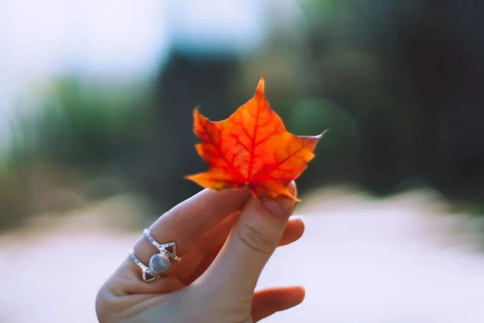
distance from camera to the maple leaf at [251, 149] in inches? Return JSON. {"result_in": 9.2}
distance camera the silver ring at [163, 246]
I need it in inches. Return JSON. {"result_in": 9.9}
If I'm looking through this camera, how far away is the surface at [148, 241] in inches? Return JSON. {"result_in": 10.0}
